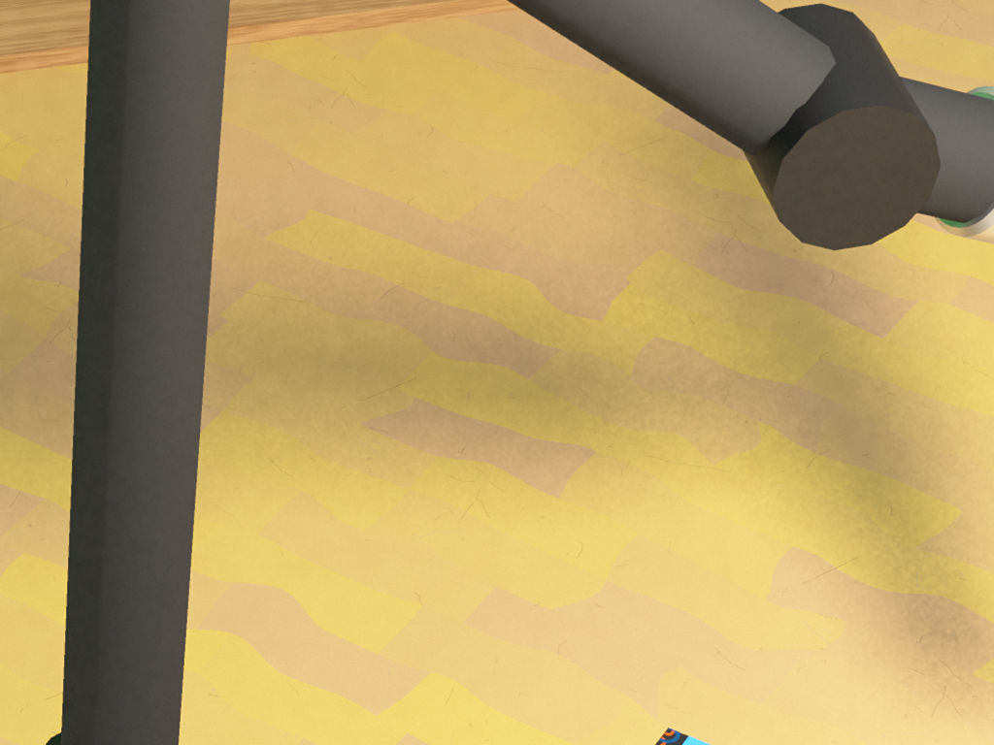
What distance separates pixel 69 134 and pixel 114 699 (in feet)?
2.481

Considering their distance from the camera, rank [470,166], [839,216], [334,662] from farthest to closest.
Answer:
[470,166]
[334,662]
[839,216]

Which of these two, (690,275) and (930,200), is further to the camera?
(690,275)

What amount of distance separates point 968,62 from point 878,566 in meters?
0.478

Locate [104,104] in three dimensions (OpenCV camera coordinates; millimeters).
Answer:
(-140, -96, 1208)

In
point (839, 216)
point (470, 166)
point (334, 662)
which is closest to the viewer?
point (839, 216)

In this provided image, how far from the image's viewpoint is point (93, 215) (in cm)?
124.0

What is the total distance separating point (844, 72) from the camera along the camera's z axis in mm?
1249

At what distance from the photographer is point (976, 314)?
6.325ft

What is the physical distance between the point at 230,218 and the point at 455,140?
0.154 metres

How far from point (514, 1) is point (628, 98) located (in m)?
0.897

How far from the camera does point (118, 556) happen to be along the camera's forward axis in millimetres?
1329

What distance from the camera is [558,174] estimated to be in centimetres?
203.6

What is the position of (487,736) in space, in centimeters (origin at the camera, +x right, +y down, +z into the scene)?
(-0.5, 17.9, 166.8)

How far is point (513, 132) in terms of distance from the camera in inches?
81.49

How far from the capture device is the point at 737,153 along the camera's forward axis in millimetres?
2051

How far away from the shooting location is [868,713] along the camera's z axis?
5.509 ft

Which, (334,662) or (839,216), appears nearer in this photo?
(839,216)

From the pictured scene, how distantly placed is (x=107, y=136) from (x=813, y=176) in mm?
258

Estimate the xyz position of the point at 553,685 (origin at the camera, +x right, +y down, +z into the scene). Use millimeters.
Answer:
(28, 156, 1696)

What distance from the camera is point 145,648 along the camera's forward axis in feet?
4.463

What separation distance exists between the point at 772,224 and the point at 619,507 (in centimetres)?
27.0

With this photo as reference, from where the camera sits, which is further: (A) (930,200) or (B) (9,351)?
(B) (9,351)
